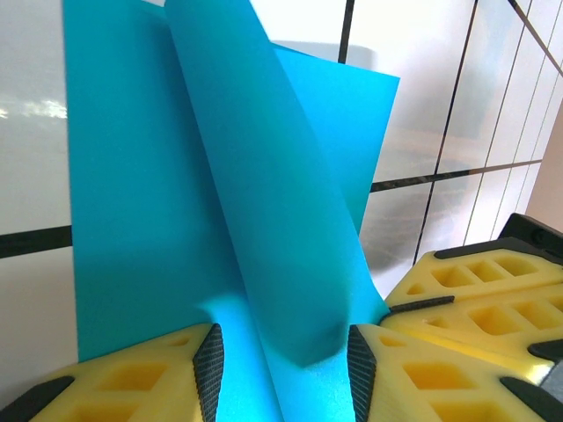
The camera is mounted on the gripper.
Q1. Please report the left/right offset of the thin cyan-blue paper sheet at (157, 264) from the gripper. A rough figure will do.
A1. 3 cm left.

